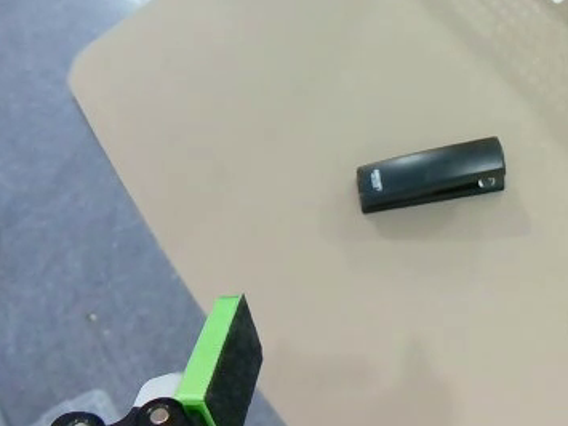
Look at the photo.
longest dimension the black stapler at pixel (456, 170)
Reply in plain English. Roughly 0.112 meters at its longest.
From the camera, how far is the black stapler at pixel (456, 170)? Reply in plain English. It's about 0.433 meters away.
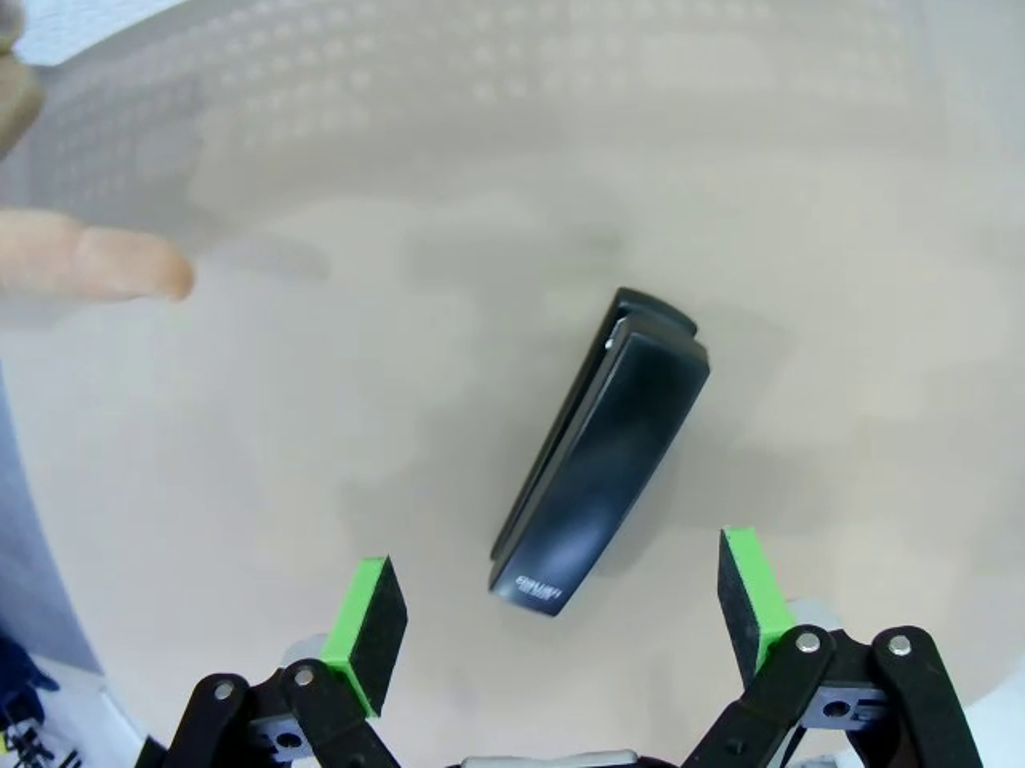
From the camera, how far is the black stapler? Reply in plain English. It's about 0.162 meters away.
